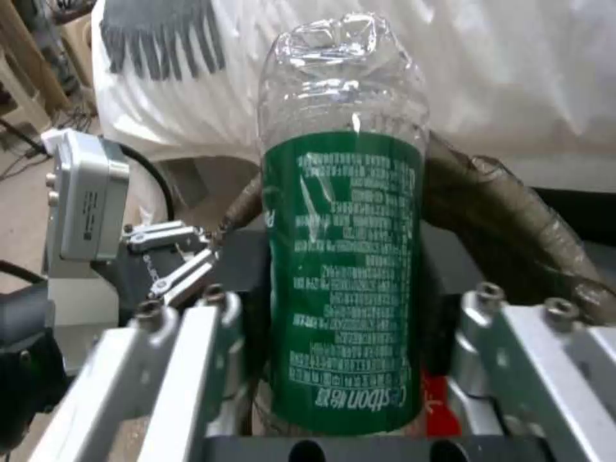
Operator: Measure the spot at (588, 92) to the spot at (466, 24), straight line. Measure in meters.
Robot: 0.136 m
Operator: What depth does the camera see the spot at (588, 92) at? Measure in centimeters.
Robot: 32.5 cm
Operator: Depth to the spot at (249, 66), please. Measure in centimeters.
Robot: 60.2 cm
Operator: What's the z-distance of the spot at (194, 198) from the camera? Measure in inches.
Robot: 41.8 in
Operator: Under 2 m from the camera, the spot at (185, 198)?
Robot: yes
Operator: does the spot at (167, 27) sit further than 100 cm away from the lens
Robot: no
